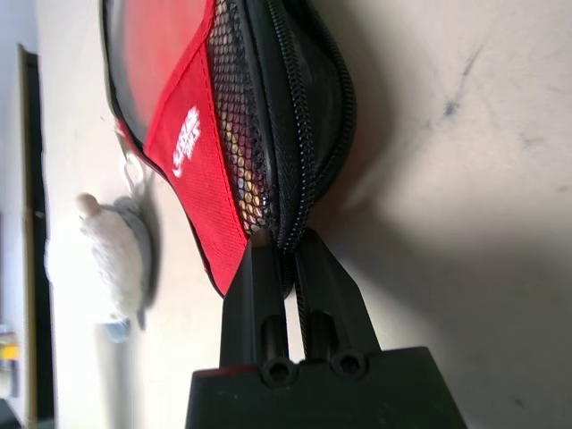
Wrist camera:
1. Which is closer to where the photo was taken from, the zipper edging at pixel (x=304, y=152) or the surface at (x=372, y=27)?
the zipper edging at pixel (x=304, y=152)
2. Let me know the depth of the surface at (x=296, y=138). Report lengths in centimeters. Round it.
11 cm
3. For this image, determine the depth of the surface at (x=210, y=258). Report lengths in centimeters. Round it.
19 cm
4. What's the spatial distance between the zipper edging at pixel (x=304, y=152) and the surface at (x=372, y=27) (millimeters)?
88 mm
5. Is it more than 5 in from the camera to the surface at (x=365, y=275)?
yes
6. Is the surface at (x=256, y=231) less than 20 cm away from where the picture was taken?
yes
